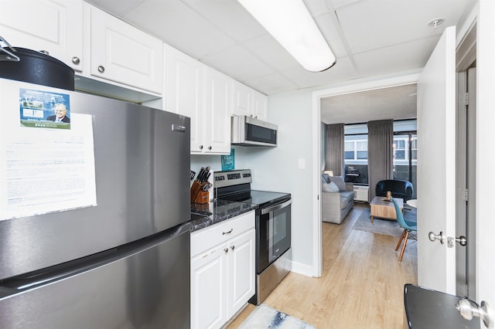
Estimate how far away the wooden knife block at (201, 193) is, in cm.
189.9
